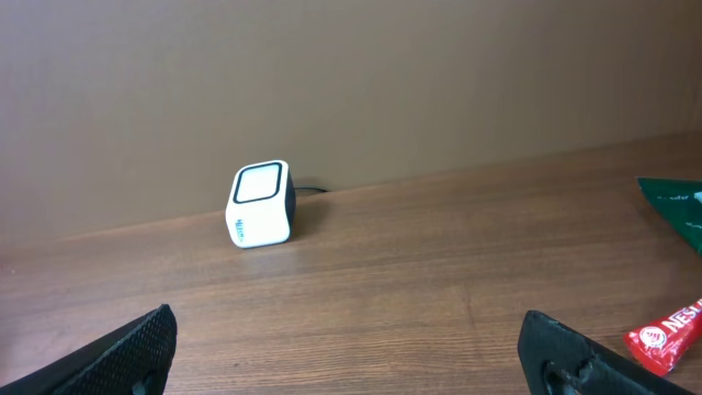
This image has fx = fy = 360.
1. To aim at the red stick sachet at x=656, y=341, where should the TCP go, across and up or down? Reply in plain English.
I'd say 8.9 inches to the right and 5.2 inches down.
2. Report the distance the red stick sachet at x=656, y=341 lies ahead of the fingertips along the gripper's heading. Reply in plain English.
Still 4.7 inches.
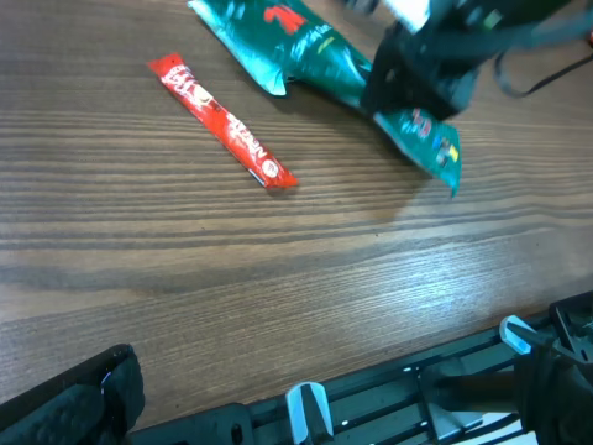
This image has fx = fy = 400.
3. Report the distance the packet at x=225, y=125 lies ahead of the fingertips along the gripper's heading. Reply in plain English.
Still 10.3 inches.
